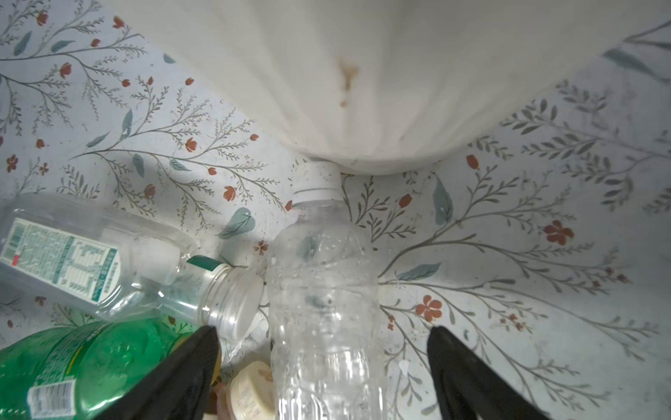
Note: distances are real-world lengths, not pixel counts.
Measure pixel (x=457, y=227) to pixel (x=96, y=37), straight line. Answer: 0.369 metres
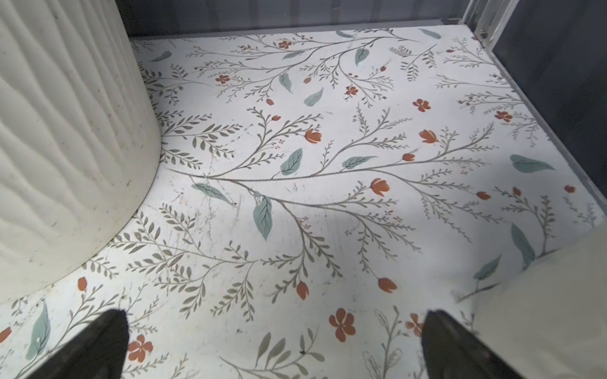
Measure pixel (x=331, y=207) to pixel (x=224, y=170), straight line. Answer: 0.096 metres
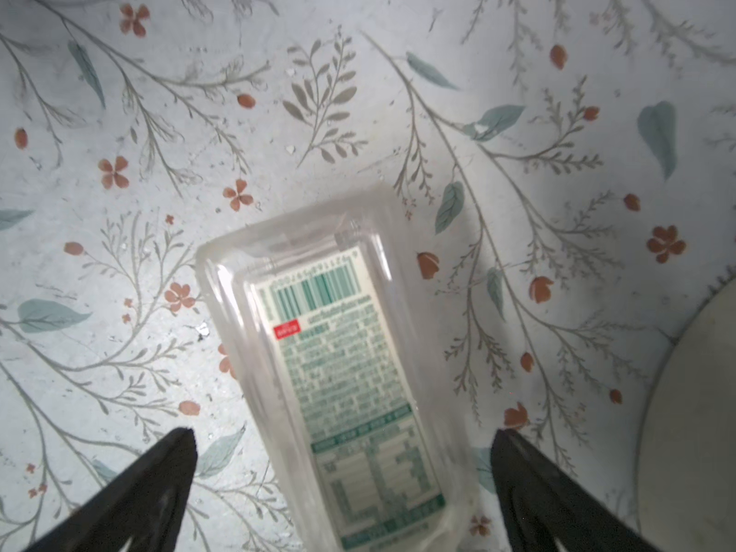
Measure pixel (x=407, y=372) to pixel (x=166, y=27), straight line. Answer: 0.163 metres
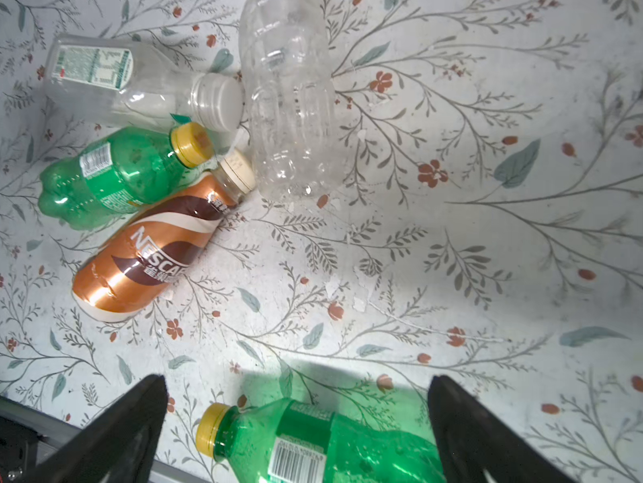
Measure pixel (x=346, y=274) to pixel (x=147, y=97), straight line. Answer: 0.200 metres
